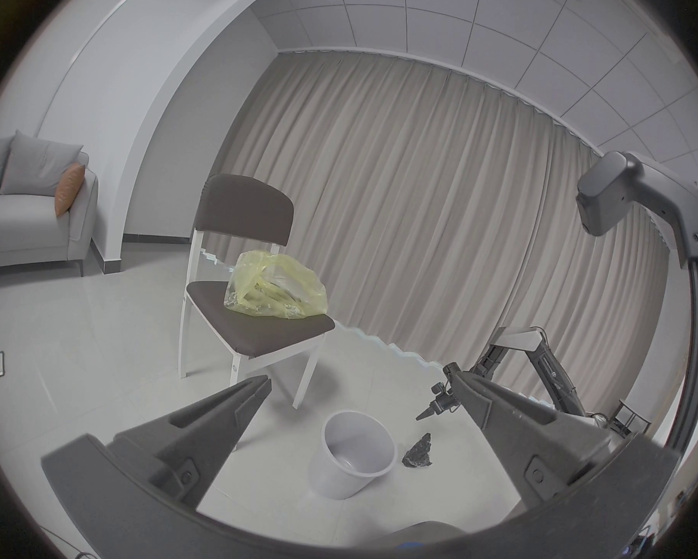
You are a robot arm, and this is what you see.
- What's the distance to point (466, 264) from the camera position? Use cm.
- 149.5 cm
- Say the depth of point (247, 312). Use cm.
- 47.6 cm
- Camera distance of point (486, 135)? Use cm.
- 134.9 cm
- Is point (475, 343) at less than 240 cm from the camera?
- yes
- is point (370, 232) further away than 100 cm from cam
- yes
